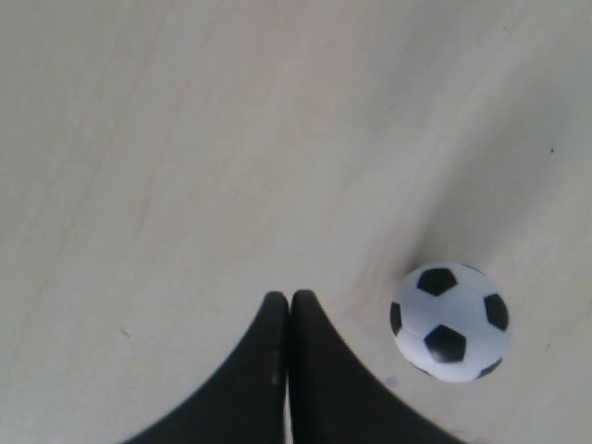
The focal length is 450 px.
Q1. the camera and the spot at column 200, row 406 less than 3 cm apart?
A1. No.

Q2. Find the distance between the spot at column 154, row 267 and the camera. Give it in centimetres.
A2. ~14.6 cm.

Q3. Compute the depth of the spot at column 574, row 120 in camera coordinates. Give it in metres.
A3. ~0.160 m.

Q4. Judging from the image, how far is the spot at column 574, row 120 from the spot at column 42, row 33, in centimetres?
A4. ~17.0 cm.

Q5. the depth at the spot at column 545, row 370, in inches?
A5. ~7.3 in.

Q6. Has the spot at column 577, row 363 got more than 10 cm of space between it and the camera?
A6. Yes.

